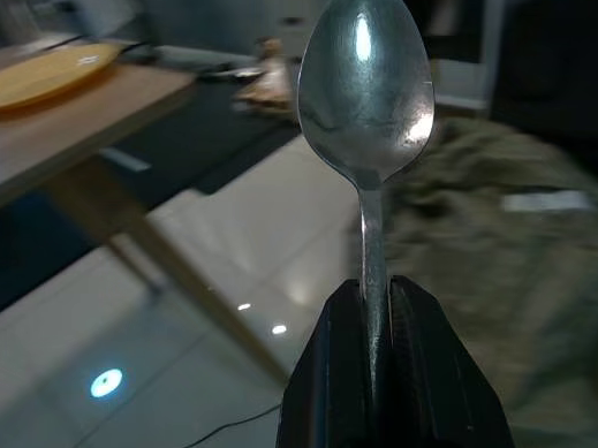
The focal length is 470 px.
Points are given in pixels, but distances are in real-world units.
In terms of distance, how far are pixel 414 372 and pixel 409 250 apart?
597 mm

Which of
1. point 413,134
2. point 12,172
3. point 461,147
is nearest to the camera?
point 413,134

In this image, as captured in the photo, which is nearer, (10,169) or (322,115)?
(322,115)

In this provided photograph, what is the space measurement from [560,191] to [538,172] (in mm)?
39

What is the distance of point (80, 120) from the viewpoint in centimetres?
50.5

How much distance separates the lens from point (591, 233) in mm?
528

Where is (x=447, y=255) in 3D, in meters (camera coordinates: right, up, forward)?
(0.196, -0.041, 0.605)

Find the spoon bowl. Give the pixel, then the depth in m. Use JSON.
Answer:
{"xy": [366, 77], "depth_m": 0.131}

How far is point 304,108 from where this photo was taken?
139 millimetres

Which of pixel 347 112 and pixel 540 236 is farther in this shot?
pixel 540 236

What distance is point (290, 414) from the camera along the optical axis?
0.234 ft

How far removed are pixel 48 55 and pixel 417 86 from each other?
2.421ft

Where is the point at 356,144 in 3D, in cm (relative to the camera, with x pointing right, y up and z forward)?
(1.6, 2.2, 13.2)

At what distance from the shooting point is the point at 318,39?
0.141 meters

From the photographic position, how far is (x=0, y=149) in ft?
1.594

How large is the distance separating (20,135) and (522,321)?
0.587m

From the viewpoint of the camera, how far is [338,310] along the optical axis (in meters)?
0.086

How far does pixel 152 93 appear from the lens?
52.3cm
